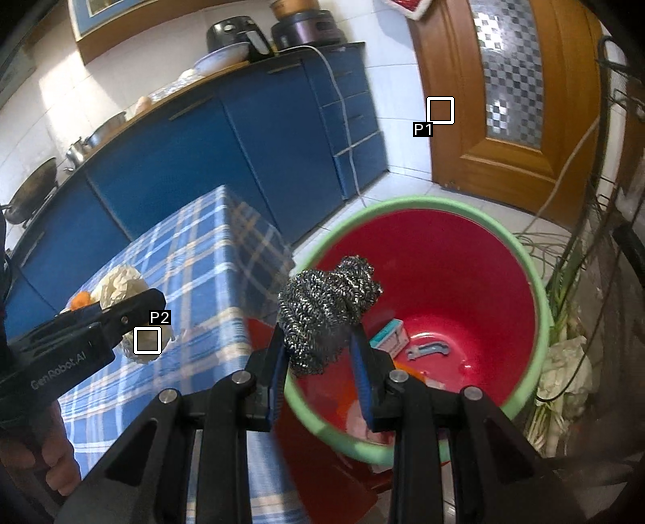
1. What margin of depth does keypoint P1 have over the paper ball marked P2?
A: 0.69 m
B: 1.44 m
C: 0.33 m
A
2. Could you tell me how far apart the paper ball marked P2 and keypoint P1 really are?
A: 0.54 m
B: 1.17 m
B
